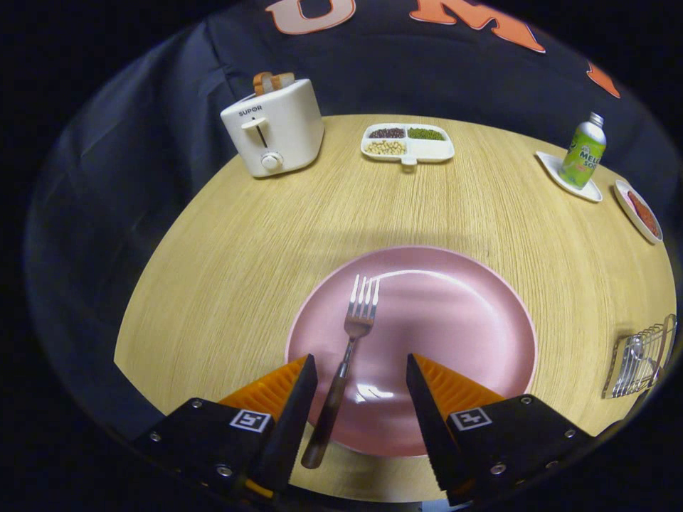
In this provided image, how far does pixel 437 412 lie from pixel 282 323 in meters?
0.178

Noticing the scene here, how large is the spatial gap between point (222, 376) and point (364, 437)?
161mm

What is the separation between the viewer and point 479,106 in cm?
41.9

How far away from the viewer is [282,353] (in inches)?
7.84

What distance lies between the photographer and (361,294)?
0.208m

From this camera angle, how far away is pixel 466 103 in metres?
0.430

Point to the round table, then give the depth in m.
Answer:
(242,242), 0.302 m

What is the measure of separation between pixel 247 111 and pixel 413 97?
0.487 meters

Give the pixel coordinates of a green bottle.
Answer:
[584,151]

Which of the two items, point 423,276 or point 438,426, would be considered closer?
point 438,426

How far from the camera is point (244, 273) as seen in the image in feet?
0.881

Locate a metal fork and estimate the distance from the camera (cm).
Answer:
(347, 356), 16.2 cm

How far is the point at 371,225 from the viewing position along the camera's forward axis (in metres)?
0.275

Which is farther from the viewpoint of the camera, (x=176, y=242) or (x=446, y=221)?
(x=176, y=242)

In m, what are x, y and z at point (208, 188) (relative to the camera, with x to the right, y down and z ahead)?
(-0.291, -0.169, 0.430)

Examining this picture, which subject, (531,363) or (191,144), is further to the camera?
(191,144)

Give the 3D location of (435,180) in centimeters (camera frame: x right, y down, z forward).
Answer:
(13.5, -13.0, 30.7)

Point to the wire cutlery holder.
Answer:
[640,356]

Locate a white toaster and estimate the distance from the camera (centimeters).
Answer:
[273, 129], 28.8 centimeters

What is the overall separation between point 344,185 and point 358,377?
0.952 ft

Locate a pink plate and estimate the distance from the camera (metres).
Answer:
[456, 313], 0.183 metres

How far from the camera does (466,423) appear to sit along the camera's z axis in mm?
52

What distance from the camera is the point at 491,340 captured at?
15.8 centimetres
